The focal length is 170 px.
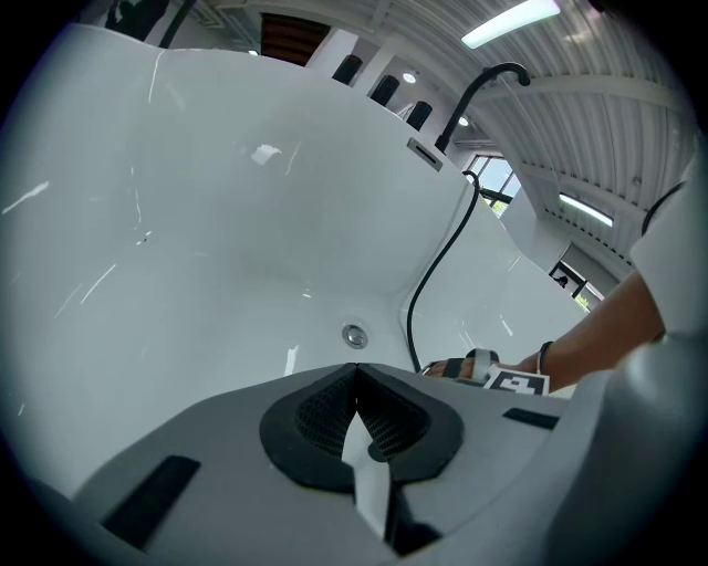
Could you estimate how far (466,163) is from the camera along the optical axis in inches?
234.13

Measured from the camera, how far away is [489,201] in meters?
5.074

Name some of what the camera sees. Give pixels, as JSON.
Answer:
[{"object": "small dark fitting", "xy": [426, 152]}, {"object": "black curved spout", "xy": [478, 83]}, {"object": "hose", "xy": [435, 264]}]
